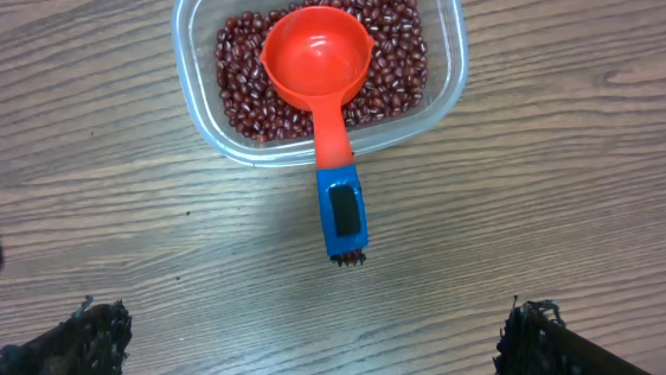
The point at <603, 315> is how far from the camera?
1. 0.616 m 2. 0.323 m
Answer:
2. 0.323 m
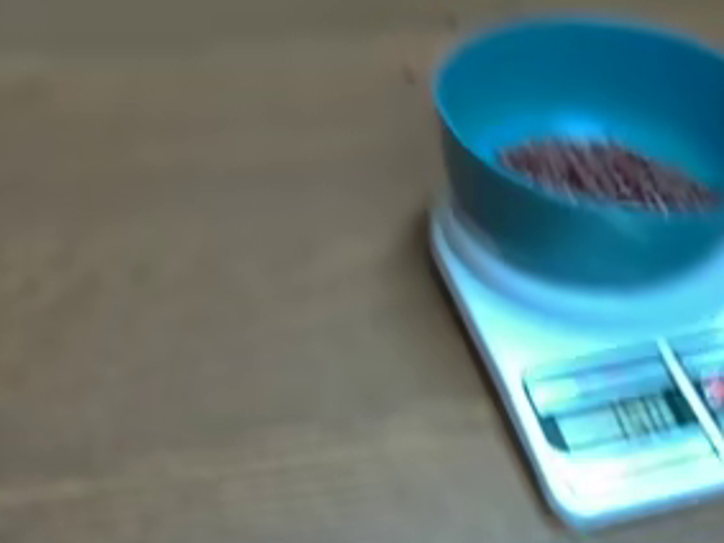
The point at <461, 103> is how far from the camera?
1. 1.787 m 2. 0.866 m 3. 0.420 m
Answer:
3. 0.420 m
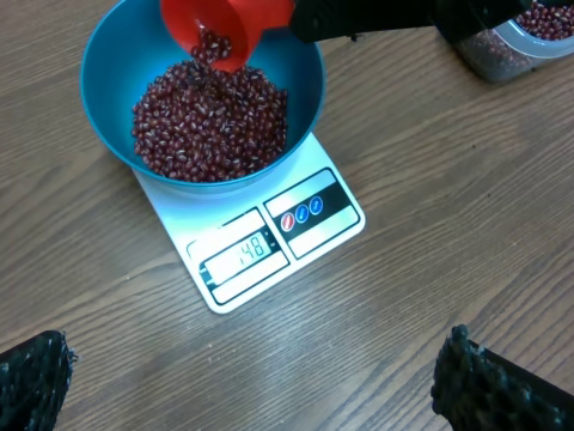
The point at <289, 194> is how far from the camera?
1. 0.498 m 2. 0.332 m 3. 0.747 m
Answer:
2. 0.332 m
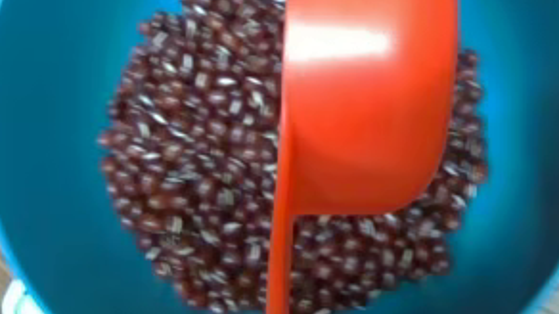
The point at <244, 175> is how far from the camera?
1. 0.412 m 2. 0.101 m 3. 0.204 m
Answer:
3. 0.204 m
